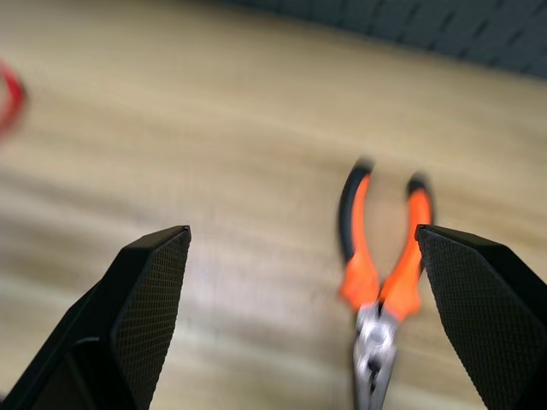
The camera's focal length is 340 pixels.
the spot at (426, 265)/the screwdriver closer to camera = no screwdriver in view
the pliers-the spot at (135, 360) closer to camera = spot at (135, 360)
